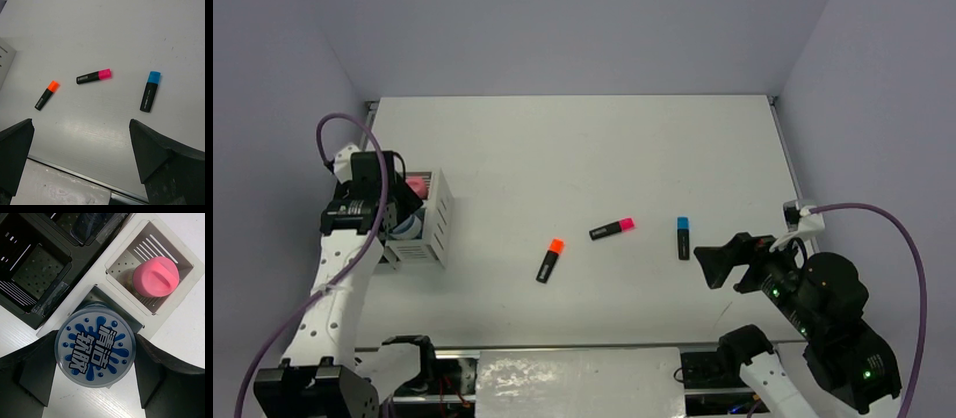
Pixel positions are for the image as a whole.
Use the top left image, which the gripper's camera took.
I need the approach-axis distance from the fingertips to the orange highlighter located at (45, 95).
27.3cm in the pointing direction.

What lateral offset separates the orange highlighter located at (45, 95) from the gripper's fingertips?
Best guess: 13.0cm to the left.

